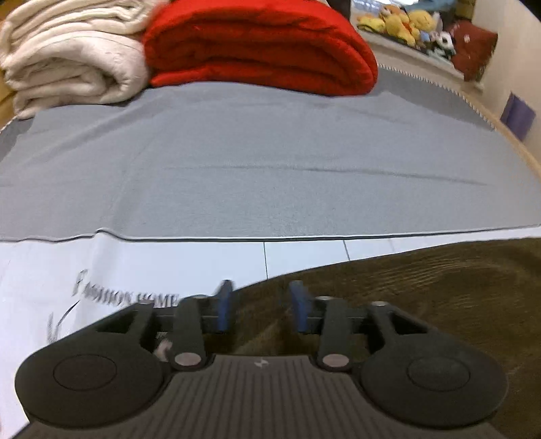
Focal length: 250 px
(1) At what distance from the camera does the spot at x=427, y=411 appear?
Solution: 35mm
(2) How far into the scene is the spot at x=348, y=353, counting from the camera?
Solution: 63mm
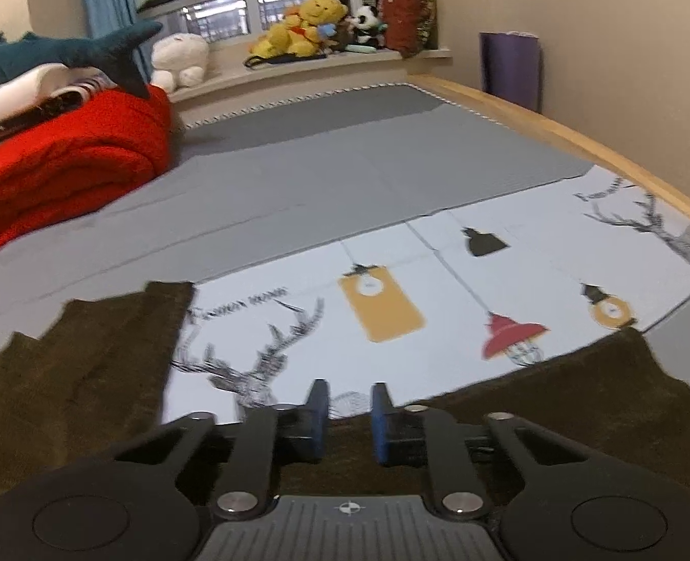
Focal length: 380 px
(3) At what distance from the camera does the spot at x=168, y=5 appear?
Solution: 1524mm
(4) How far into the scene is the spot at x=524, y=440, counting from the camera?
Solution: 77mm
